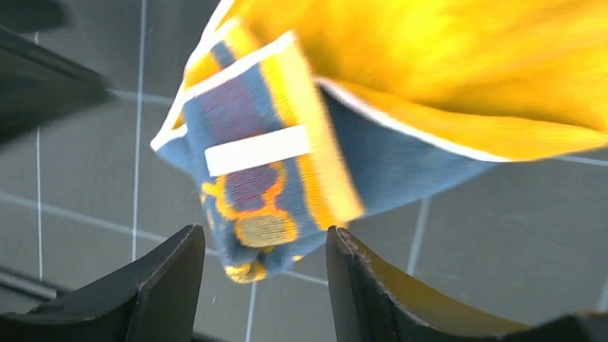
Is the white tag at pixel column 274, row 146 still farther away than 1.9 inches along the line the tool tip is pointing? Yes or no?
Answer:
Yes
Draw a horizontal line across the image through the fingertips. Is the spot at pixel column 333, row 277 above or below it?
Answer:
Below
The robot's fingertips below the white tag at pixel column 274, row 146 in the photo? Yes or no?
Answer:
Yes
